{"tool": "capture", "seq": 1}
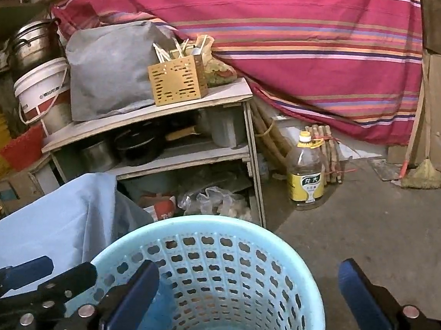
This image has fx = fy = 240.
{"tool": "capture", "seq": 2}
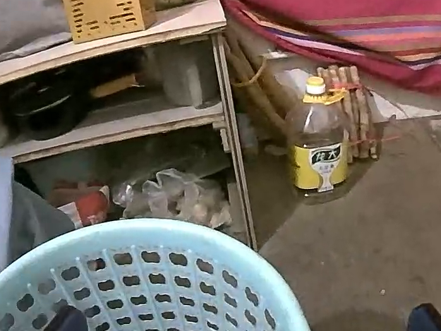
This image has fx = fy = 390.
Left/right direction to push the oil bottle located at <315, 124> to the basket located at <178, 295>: left.
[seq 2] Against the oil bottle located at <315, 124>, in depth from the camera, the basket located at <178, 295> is closer.
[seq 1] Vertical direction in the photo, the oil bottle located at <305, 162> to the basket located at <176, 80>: up.
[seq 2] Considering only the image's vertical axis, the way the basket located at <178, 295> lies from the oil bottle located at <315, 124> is down.
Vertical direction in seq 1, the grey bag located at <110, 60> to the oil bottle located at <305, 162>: down.
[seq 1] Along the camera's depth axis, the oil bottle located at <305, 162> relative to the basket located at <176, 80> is farther.
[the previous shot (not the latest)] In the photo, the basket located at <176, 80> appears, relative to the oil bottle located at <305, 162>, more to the left.
